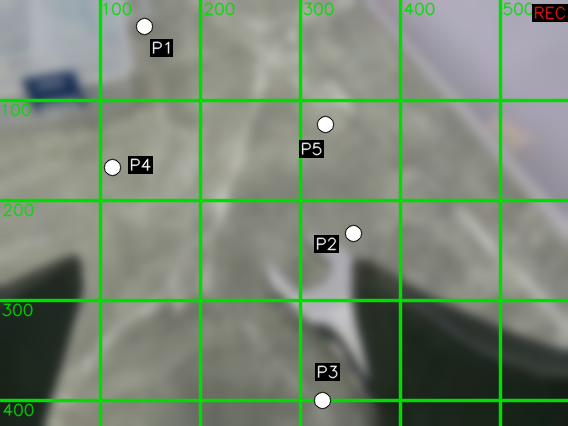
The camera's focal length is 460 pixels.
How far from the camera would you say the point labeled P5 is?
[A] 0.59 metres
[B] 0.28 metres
B
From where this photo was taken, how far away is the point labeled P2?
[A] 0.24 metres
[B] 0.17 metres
A
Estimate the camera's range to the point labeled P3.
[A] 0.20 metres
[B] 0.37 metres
A
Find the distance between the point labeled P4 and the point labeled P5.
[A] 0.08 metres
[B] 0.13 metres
B
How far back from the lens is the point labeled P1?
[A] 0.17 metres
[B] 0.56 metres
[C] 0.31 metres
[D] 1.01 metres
C
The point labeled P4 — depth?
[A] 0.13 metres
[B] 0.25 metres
B
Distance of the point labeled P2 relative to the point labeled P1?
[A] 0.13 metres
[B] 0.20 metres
B
